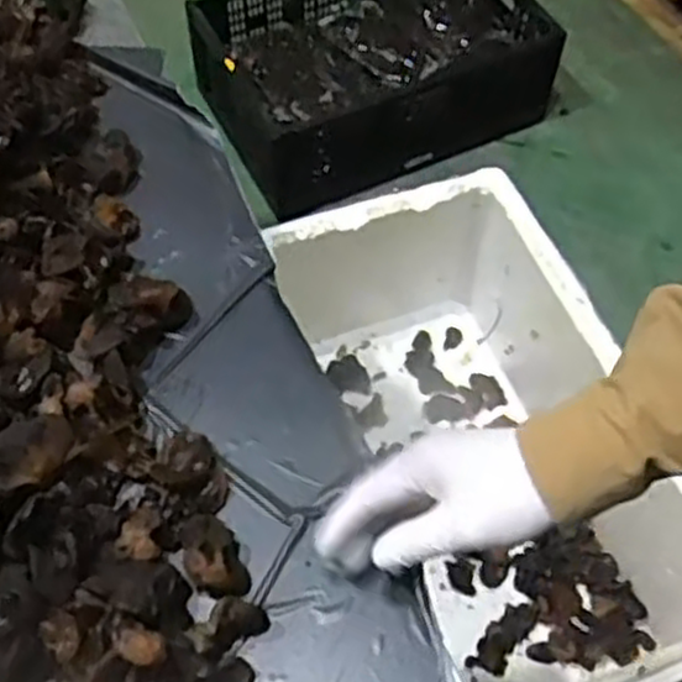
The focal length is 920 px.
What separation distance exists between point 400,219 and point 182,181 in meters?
0.414

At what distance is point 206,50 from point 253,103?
14.9cm

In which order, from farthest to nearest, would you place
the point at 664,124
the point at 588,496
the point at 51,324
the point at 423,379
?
1. the point at 664,124
2. the point at 423,379
3. the point at 51,324
4. the point at 588,496

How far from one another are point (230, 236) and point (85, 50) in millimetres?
227

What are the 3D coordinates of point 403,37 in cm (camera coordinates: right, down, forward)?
(12.4, -60.1, 180.3)

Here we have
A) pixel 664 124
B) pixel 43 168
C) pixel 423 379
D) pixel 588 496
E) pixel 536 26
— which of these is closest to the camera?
pixel 588 496

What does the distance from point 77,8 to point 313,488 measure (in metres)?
0.486

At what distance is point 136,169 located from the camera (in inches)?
27.56

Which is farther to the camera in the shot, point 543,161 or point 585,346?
point 543,161

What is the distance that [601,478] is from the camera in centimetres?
43.6

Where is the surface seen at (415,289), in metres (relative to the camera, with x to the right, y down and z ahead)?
(0.095, -0.066, 1.177)

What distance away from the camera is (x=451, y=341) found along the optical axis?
1226mm

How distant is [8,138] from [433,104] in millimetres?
1251

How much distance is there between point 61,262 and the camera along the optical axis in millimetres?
629

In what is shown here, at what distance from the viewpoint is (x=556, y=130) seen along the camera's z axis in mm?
1913

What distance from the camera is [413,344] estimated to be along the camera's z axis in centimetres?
121.9

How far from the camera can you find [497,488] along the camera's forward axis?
1.485 ft

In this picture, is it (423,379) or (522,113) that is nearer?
(423,379)

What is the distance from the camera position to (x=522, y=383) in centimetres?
115.4

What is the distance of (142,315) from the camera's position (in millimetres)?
605

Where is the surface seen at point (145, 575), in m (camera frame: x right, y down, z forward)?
(-0.107, 0.128, 0.511)

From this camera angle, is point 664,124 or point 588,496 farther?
point 664,124

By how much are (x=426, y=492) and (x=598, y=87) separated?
1753 mm
